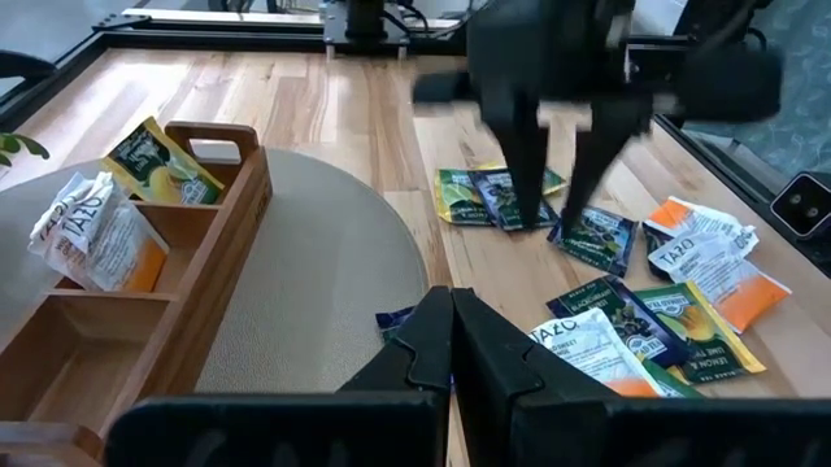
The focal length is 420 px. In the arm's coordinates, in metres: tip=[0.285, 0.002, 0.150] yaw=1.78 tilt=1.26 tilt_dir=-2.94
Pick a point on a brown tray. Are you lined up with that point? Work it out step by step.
Brown tray: at (105, 349)
Going straight down, the gripper lands: below the image
Gap right in the image ≈ -0.192 m
Gap up in the image ≈ 0.078 m
Image right, in the arm's axes = (cos(yaw), sin(yaw)) = (cos(1.78), sin(1.78)) = (-0.208, 0.978)
Image up, in the arm's axes = (-sin(yaw), cos(yaw)) = (-0.978, -0.208)
Move = gap right × image right + gap up × image up = -0.192 × (-0.208, 0.978) + 0.078 × (-0.978, -0.208) = (-0.036, -0.204) m
Target = tip + move = (0.285, 0.002) + (-0.036, -0.204) = (0.249, -0.202) m
Distance to move = √((-0.036)² + (-0.204)²) = 0.207 m
Lined up (within 0.02 m)? 0.207 ≥ 0.02, so no
